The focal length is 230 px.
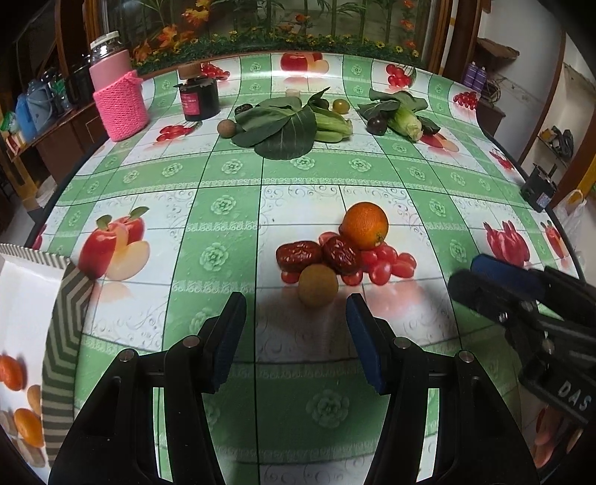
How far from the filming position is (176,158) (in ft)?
0.73

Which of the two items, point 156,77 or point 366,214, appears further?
point 156,77

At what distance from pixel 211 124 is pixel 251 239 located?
0.21 metres

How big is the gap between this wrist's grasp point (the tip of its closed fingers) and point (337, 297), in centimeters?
2.8

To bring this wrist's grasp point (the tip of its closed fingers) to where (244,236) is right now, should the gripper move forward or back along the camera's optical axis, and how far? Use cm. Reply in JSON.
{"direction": "forward", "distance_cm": 3.3}

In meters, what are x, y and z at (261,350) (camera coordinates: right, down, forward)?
(-0.019, 0.060, 0.119)

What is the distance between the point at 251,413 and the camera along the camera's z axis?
3.81 inches

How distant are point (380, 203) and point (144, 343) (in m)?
0.21

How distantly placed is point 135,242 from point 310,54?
42.5 centimetres

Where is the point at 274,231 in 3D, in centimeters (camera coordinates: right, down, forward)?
(-1.5, -0.9, 16.6)

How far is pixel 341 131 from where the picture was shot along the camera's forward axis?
0.752 feet

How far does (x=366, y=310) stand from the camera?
0.327ft

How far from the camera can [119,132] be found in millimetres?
251

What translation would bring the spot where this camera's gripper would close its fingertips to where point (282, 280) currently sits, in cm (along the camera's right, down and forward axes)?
(-0.8, -1.1, 1.4)

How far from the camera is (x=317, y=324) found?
0.13 m

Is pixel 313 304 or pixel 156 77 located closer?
pixel 313 304

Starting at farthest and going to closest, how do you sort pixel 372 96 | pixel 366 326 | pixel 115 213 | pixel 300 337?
pixel 372 96, pixel 115 213, pixel 300 337, pixel 366 326

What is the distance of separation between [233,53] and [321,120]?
1.02m

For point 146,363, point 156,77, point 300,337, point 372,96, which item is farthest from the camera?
point 156,77

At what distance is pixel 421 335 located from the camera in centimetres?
12.4

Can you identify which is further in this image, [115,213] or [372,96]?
[372,96]

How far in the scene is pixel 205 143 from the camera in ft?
0.79

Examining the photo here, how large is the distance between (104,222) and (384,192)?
0.897 ft

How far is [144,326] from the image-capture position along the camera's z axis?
120 millimetres

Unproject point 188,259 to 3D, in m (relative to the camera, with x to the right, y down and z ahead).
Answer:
(-0.076, 0.011, 0.150)

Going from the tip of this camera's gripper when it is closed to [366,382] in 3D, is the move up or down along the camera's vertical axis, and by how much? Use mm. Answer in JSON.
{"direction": "down", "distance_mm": 43}

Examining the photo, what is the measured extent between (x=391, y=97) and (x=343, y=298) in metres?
0.31
